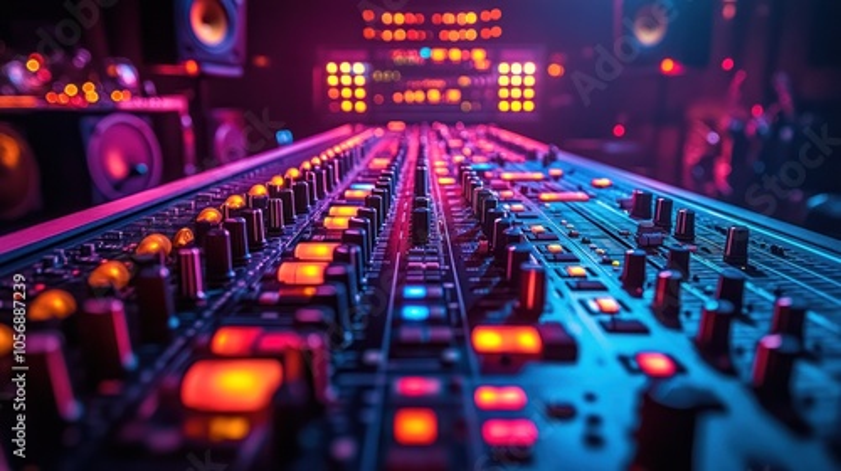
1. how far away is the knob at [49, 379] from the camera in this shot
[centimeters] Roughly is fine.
Roughly 16 cm.
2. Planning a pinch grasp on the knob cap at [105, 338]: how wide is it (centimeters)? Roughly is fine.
It's about 1 cm across.
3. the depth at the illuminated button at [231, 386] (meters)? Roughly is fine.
Roughly 0.17 m.
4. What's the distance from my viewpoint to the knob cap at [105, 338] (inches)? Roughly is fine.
Maybe 7 in.
